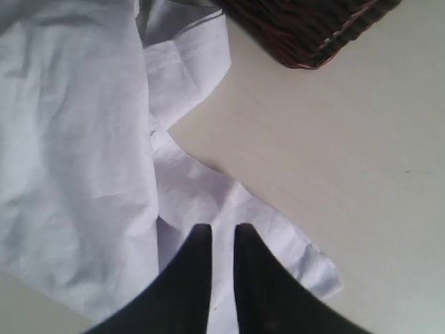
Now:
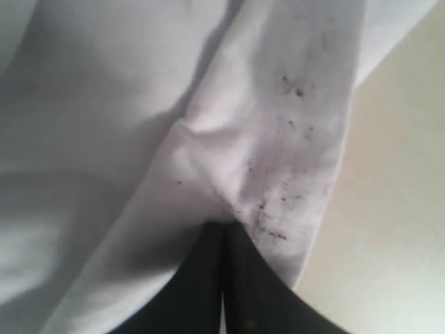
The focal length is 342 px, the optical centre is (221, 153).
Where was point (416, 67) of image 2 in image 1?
[182, 128]
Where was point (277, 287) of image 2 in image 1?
on the gripper
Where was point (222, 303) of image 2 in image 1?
on the gripper
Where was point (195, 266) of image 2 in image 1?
on the gripper
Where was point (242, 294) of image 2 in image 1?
on the gripper
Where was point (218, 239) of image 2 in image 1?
on the gripper
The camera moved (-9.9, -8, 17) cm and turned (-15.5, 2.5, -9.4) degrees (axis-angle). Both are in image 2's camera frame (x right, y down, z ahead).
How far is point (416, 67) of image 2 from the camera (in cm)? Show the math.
In image 1: (182, 128)
Lens distortion: small
With the camera's turn undone = (182, 128) rotated by (15.5, -2.5, 9.4) degrees = (177, 23)
Parallax in x = 177 - 416 = -239 px
Pixels from centre = 177 - 221 = -44 px
Depth = (focal length · move right - pixels from centre · move ahead) / parallax = (342 · (-9.9) - (-44) · 17) / (-239) = (-3385.8 - (-748)) / (-239) = -2637.8 / (-239) = 11.0 cm
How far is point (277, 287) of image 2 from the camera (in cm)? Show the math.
In image 1: it moves with the camera, so can't triangulate
Depth ≈ 7.8 cm
